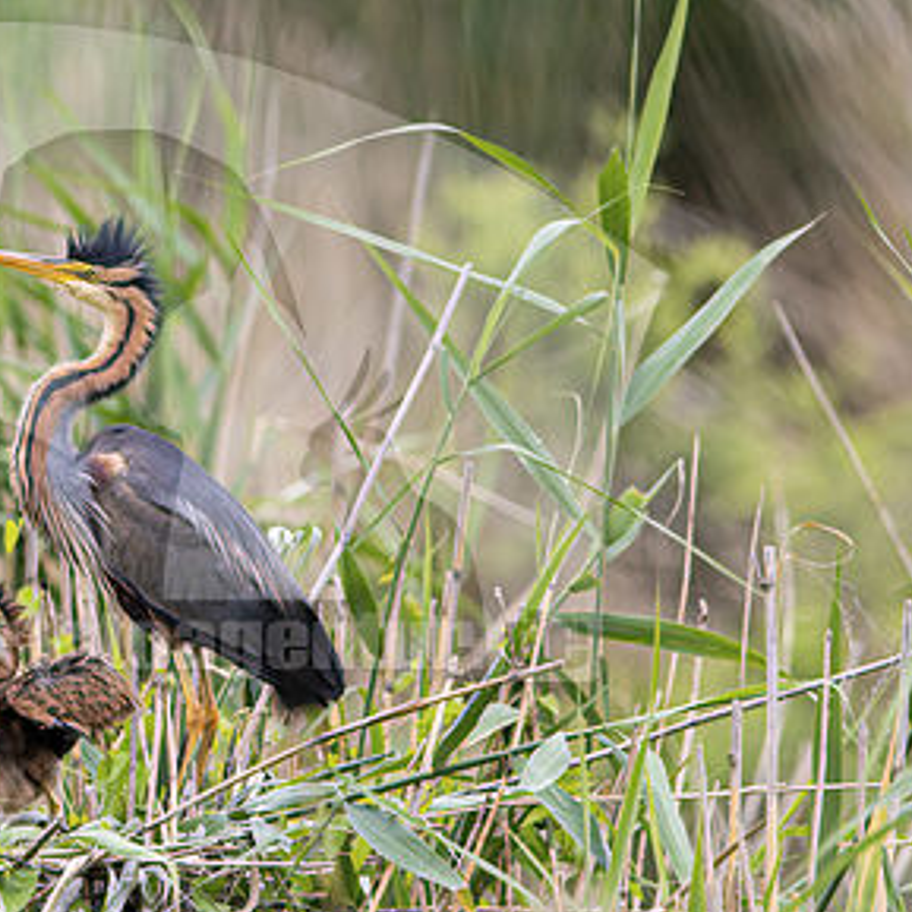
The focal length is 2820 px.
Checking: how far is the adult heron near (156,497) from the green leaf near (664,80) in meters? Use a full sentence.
The Euclidean distance from the adult heron near (156,497) to the green leaf near (664,80) measures 0.7 metres.

